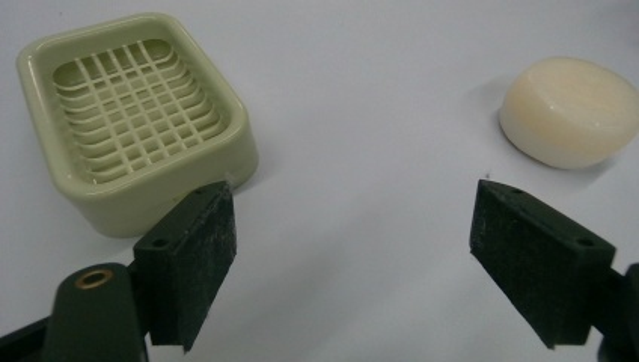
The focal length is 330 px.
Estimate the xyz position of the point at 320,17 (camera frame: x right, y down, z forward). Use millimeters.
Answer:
(0, -132, 263)

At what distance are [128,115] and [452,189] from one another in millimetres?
179

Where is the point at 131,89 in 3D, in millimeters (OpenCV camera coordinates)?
(-104, -51, 181)

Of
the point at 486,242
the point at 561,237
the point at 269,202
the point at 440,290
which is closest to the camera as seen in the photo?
the point at 561,237

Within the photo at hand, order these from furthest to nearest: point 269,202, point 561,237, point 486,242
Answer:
point 269,202
point 486,242
point 561,237

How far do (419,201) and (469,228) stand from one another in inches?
1.08

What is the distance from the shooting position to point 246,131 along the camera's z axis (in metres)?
0.153

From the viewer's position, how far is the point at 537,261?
7.3cm

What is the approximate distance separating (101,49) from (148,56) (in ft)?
0.080

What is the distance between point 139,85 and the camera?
188mm

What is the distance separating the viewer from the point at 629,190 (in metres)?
0.183

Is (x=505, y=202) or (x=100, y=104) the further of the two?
(x=100, y=104)

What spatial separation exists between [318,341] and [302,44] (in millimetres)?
199

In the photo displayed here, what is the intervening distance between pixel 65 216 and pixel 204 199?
11.6 centimetres

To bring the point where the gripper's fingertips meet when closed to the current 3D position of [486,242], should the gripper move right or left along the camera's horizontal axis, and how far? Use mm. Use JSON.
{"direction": "right", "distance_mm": 37}

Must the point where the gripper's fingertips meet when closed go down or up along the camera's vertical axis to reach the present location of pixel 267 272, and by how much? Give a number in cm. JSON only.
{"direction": "down", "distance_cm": 3.3}

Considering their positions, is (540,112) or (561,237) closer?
(561,237)

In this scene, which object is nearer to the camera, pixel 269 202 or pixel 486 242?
pixel 486 242

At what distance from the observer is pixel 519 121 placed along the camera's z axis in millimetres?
183

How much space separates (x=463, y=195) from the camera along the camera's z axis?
174 millimetres

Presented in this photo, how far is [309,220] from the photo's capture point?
16.1 centimetres

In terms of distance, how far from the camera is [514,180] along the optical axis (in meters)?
0.182

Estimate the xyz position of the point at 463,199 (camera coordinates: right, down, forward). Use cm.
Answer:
(7.6, 1.0, 17.3)

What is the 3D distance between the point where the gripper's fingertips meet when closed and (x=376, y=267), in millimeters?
51

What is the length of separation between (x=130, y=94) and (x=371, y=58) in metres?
0.159

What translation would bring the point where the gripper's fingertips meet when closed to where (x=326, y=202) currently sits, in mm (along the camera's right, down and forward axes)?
(-6, 4, 54)

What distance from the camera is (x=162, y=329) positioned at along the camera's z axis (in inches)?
2.65
